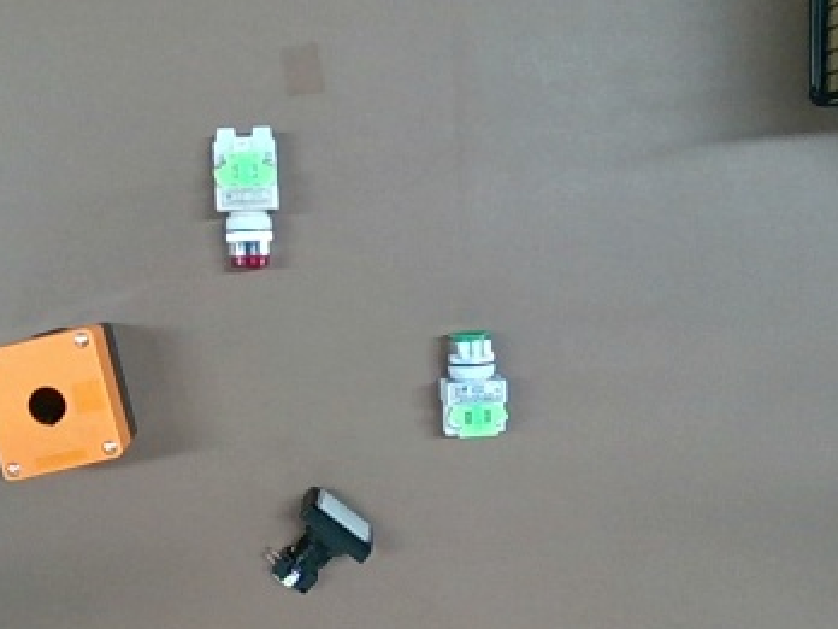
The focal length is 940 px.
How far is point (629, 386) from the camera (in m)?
0.60
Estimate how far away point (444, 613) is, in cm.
62.2
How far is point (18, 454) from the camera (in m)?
0.54
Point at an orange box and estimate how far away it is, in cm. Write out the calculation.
Pixel: (51, 389)
Endpoints: (39, 335), (72, 465)
Size in the image = sqrt((72 - 39)^2 + (465 - 335)^2) = 134 px
True size ≈ 7.8 cm
Depth = focal length * true size / size in the image = 940 * 7.8 / 134 = 54.7 cm
